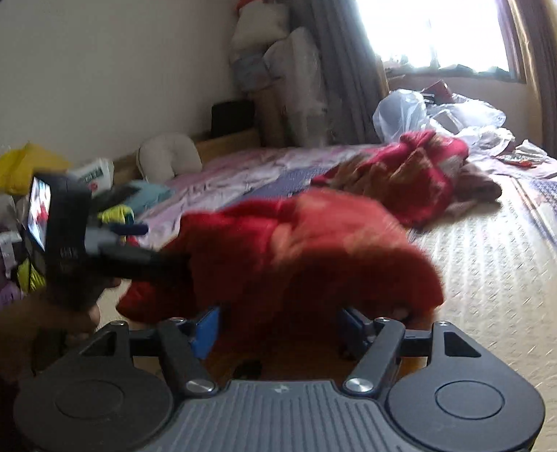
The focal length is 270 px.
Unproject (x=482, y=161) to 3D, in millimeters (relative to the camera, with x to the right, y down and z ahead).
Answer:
(758, -255, 790)

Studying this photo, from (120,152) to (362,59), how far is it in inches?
65.08

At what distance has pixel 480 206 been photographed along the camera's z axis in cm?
46.1

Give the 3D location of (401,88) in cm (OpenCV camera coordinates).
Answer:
(92.3, -106.3, 173.3)

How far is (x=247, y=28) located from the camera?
1.688 meters

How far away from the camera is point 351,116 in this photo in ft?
5.640

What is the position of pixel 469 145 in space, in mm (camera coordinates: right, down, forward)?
(845, -375, 959)

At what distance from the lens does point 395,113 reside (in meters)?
1.193

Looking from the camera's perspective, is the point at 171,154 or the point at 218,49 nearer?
the point at 171,154

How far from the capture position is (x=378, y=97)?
5.347 ft

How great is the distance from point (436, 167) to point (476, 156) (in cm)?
60.0

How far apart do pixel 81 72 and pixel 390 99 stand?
1654 mm

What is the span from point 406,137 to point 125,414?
76.4cm

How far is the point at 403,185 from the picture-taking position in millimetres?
523

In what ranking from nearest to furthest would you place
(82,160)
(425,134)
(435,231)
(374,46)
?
(435,231) < (425,134) < (82,160) < (374,46)

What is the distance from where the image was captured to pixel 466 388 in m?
0.046

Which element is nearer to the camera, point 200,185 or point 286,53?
point 200,185

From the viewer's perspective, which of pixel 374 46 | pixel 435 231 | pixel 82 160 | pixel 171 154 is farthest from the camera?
pixel 374 46

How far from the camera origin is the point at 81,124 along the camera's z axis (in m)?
1.084

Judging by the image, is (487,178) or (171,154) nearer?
(487,178)

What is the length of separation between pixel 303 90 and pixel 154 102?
966 mm

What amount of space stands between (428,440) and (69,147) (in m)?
1.560

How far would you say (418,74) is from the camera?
1.639 m
